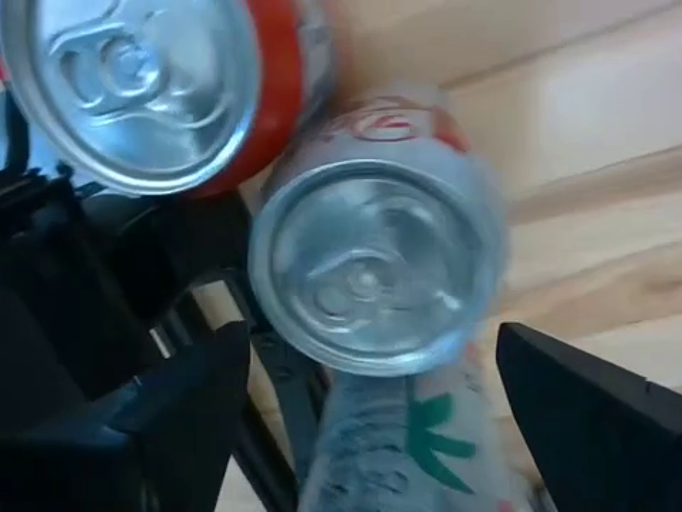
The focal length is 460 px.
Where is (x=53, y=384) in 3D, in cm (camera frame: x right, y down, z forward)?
(-6.5, 2.9, 10.2)

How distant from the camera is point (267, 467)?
0.983 ft

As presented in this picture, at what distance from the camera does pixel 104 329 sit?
0.396 feet

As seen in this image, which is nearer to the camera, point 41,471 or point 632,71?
point 41,471

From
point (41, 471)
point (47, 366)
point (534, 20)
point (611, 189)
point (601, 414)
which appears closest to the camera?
point (41, 471)

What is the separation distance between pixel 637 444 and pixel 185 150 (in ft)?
0.327

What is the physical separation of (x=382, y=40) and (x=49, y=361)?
0.169m

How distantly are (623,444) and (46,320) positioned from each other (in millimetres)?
117

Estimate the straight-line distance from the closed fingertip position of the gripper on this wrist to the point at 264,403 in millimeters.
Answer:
205

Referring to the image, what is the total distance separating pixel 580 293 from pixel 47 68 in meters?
0.235

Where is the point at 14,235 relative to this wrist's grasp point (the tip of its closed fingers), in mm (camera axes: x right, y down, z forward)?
(-89, -25, 2)

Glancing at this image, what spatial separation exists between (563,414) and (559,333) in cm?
18.0

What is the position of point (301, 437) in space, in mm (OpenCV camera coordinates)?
(-22, 101, 254)

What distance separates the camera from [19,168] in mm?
222

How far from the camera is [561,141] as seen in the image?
20.1 centimetres

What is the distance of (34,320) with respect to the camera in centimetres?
10.2

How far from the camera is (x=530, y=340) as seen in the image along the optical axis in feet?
0.308

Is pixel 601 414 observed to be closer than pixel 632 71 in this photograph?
Yes

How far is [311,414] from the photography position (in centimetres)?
24.7

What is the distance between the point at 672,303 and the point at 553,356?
18.8 centimetres

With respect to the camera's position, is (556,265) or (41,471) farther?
(556,265)

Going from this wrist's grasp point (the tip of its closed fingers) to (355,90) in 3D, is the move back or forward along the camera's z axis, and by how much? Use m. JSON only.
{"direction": "forward", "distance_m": 0.095}

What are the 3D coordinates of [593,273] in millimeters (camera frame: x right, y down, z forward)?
(123, 9, 226)

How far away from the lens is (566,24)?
0.182 m

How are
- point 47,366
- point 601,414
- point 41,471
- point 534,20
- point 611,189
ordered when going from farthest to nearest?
point 611,189 → point 534,20 → point 47,366 → point 601,414 → point 41,471

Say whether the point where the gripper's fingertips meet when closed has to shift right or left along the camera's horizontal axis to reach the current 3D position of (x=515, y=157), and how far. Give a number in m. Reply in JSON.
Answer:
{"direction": "right", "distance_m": 0.070}

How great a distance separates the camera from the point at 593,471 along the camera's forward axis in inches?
2.91
